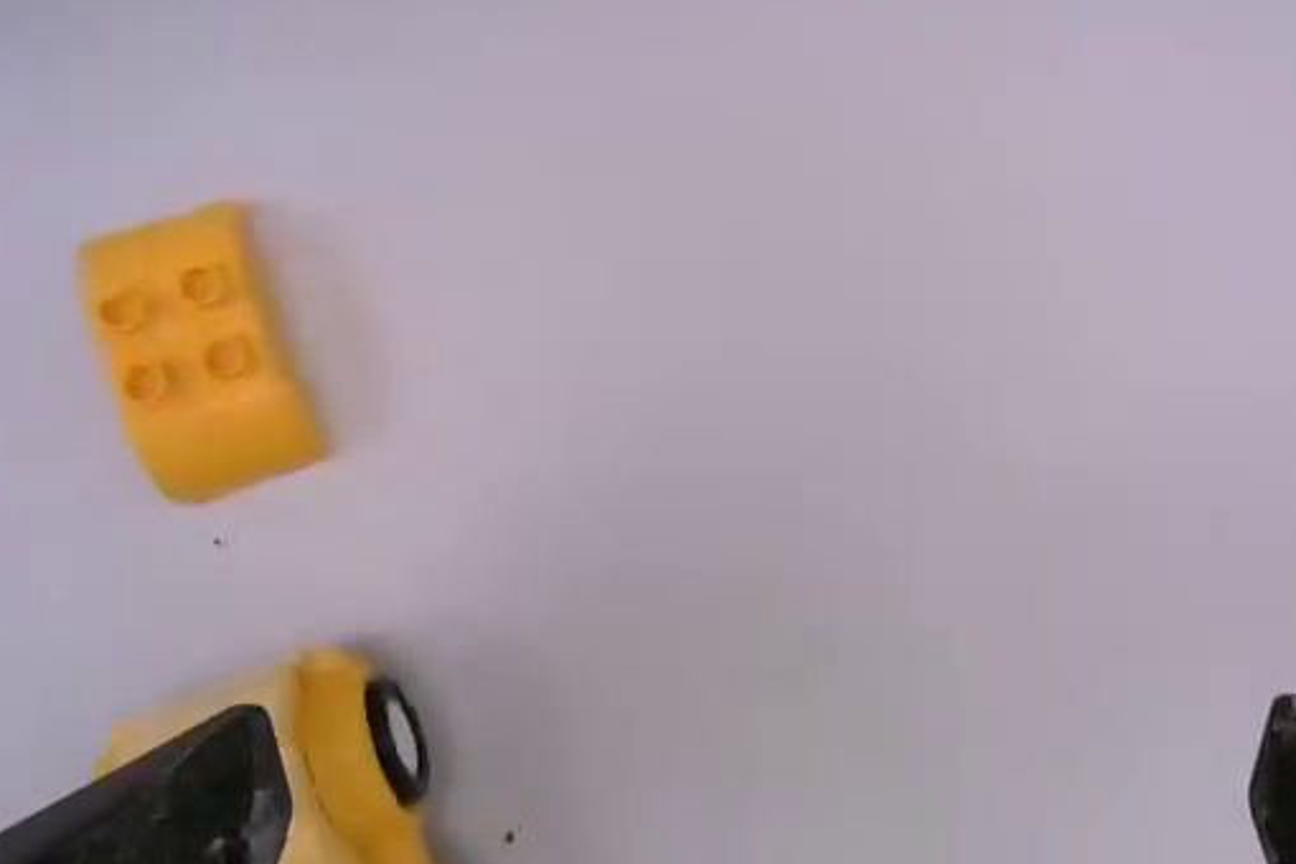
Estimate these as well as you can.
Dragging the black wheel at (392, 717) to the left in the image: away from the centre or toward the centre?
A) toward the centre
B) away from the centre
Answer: B) away from the centre
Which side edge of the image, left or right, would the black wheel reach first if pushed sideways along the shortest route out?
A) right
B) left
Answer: B) left
